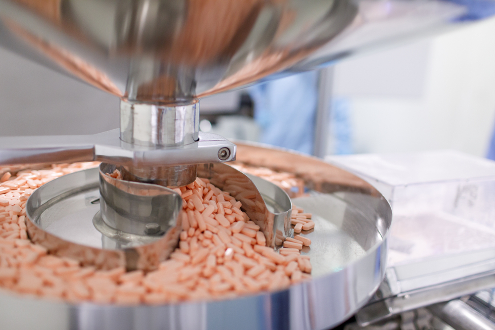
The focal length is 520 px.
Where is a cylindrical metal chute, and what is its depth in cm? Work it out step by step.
Pixel: (160, 136)
Opposite edges: (151, 103), (172, 185)
Apparent size = sqrt((172 - 151)**2 + (185 - 103)**2) = 85 px
Actual size ~ 8.6 cm
Distance = focal length * actual size / apparent size = 520 * 8.6 / 85 = 52.6 cm
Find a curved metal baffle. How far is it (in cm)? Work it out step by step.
Pixel: (137, 216)
Opposite edges: (28, 224), (289, 204)
Apparent size = sqrt((289 - 28)**2 + (224 - 204)**2) = 262 px
Actual size ~ 27.4 cm
Distance = focal length * actual size / apparent size = 520 * 27.4 / 262 = 54.4 cm
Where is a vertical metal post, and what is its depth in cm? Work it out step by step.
Pixel: (322, 112)
Opposite edges: (320, 157), (326, 67)
Apparent size = sqrt((326 - 320)**2 + (157 - 67)**2) = 90 px
Actual size ~ 24.3 cm
Distance = focal length * actual size / apparent size = 520 * 24.3 / 90 = 140.4 cm
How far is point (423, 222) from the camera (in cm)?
75.1
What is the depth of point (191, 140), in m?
0.546
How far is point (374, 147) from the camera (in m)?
1.996
